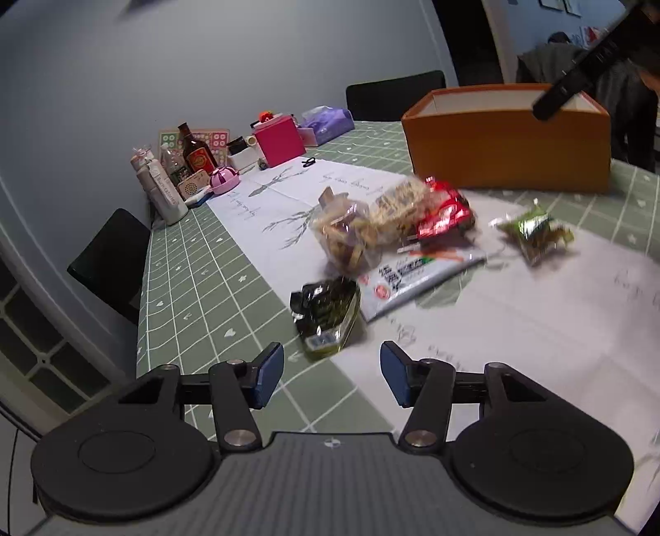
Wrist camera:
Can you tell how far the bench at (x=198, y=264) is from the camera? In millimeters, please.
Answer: about 528 mm
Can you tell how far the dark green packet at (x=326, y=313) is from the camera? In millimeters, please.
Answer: about 283 mm
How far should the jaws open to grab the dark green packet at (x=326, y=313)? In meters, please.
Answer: about 0.061 m
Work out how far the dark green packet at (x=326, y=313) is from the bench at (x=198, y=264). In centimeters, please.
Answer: about 34.6 cm
